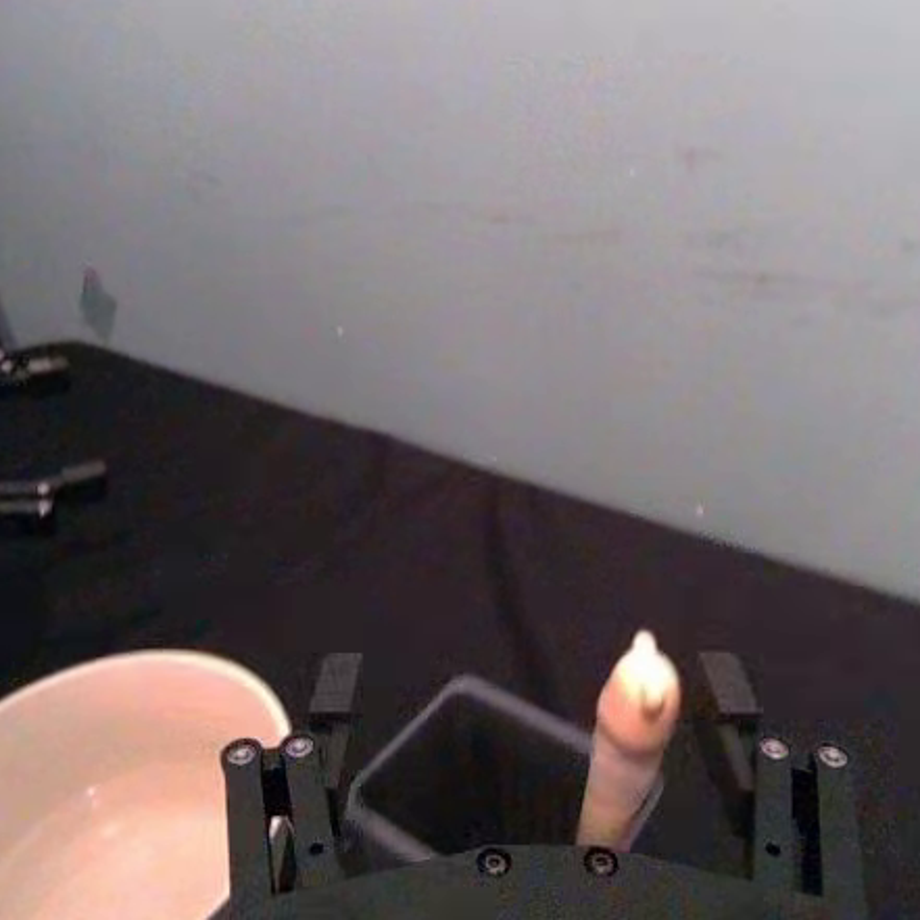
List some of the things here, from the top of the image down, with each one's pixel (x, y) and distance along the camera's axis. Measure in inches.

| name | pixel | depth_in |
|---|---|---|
| glue bottle | [639, 704] | 6.6 |
| clear plastic container | [480, 764] | 8.9 |

